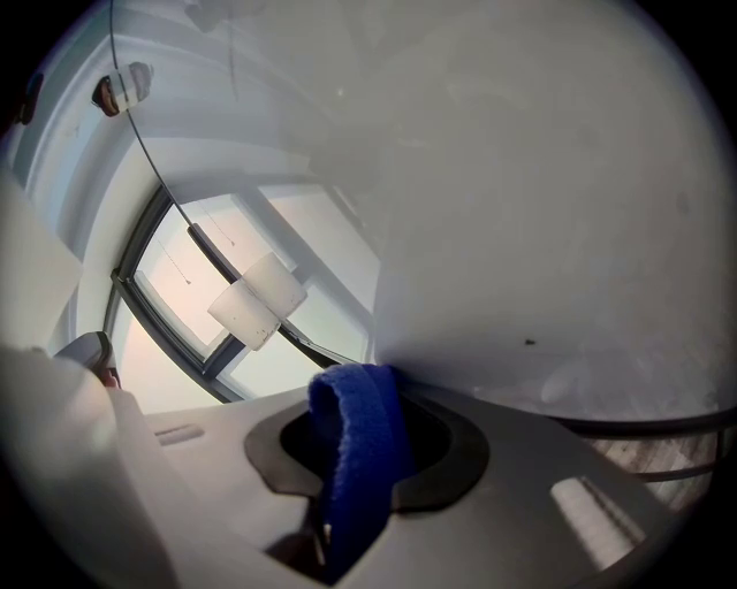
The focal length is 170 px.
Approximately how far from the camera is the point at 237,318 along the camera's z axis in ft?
0.751

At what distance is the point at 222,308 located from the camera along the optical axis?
0.217 metres

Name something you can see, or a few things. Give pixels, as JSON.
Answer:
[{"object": "blue cloth", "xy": [358, 449]}]
